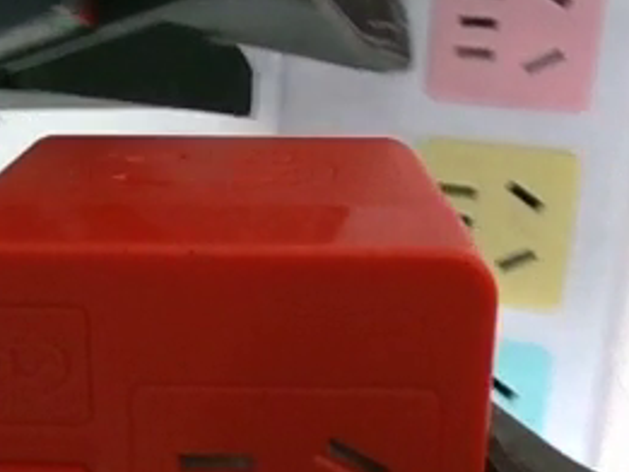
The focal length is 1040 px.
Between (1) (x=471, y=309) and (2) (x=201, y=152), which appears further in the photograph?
(2) (x=201, y=152)

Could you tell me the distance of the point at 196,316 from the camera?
9.8 centimetres

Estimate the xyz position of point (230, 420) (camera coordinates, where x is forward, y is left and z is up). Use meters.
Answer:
(0.101, 0.008, -0.018)

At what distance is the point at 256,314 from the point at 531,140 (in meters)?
0.135

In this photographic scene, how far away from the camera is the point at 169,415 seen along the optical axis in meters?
0.100

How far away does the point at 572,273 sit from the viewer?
222mm

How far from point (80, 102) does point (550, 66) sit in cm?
9.6

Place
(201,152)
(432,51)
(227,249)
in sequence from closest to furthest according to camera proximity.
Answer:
(227,249), (201,152), (432,51)

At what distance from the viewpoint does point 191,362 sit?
0.324ft

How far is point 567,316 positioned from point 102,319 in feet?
0.478

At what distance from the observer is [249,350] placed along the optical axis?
0.099 m

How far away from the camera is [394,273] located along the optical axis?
9.7cm

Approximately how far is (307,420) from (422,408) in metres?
0.011

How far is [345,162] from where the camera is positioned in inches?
5.24

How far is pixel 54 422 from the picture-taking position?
3.94 inches

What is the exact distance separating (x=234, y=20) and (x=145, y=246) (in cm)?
7.6

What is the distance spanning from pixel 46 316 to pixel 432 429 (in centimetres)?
3.9

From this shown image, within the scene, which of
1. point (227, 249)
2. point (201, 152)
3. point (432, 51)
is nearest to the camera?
point (227, 249)

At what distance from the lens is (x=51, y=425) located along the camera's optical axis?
0.100m

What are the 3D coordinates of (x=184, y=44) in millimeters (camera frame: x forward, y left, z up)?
(229, 29, 42)

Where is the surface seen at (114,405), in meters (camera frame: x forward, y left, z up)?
(0.100, 0.019, -0.017)

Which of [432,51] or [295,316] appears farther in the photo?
[432,51]
